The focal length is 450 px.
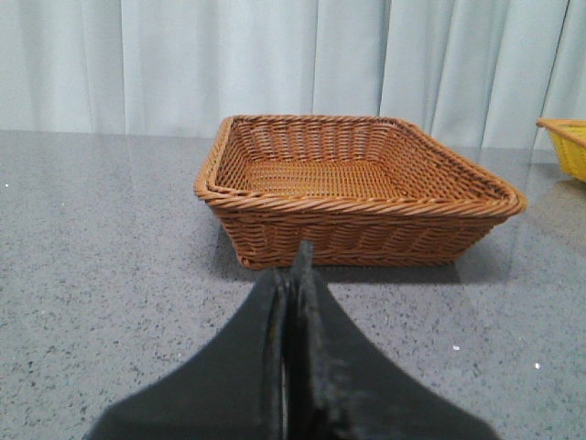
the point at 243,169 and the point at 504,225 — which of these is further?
the point at 243,169

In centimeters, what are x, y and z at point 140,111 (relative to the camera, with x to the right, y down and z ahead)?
(-25.7, -14.8, 75.7)

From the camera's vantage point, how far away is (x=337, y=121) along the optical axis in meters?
0.607

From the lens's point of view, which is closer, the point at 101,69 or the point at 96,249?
the point at 96,249

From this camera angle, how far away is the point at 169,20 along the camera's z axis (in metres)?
0.707

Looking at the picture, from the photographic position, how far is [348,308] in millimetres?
299

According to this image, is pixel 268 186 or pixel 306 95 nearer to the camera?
pixel 268 186

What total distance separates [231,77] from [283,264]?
48.9cm

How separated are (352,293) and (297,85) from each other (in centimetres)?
50.5

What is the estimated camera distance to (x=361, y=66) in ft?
2.444

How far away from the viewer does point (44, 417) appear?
206mm

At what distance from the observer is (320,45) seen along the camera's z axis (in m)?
0.727

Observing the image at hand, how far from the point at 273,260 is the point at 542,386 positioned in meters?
0.182

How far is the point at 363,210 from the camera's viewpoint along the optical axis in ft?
0.970

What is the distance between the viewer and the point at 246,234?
31.6 centimetres

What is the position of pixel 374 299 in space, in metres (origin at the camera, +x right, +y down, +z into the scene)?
(0.056, 0.069, 0.311)

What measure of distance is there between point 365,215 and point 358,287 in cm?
5.8
